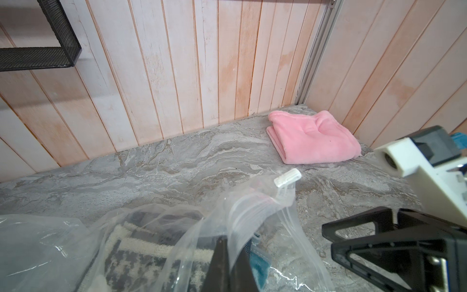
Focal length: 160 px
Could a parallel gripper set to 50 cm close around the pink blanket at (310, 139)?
yes
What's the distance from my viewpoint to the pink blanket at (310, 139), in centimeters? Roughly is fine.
~49 cm
